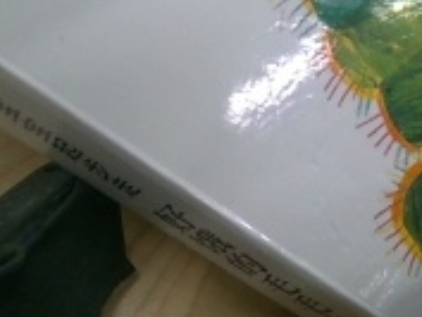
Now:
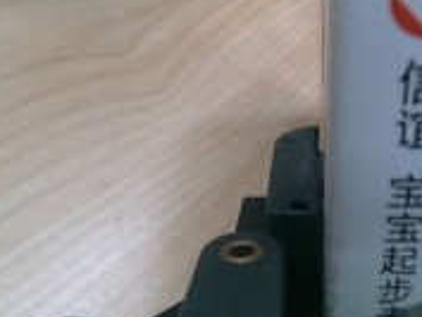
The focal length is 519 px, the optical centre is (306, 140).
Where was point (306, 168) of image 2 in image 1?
moved
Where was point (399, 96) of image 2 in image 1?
moved
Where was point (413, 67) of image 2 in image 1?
moved
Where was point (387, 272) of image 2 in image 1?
moved
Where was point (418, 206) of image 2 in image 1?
moved
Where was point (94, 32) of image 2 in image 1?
out of view
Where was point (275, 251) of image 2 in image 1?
on the gripper
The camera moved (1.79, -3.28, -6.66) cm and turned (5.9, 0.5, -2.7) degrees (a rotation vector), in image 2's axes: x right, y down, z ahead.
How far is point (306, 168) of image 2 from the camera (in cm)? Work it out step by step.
Same point in image 1: it moved, so can't triangulate
Depth ≈ 9.8 cm
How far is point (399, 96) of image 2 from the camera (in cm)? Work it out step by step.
Same point in image 1: it moved, so can't triangulate
Depth ≈ 5.8 cm
